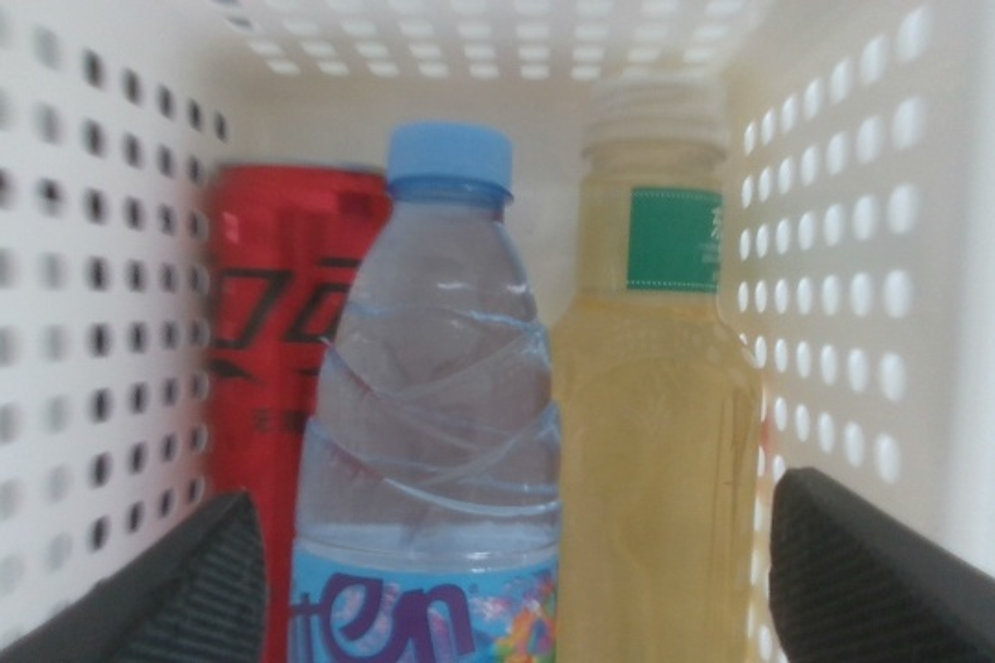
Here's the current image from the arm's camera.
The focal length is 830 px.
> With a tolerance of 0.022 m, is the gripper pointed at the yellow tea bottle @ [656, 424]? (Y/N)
N
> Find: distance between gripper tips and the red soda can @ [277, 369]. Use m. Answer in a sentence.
Measured at the fingertips, my distance to the red soda can @ [277, 369] is 0.137 m.
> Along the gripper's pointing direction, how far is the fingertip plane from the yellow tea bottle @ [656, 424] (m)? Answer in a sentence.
Only counting the approach direction, the yellow tea bottle @ [656, 424] is forward of the fingertip plane by 0.092 m.
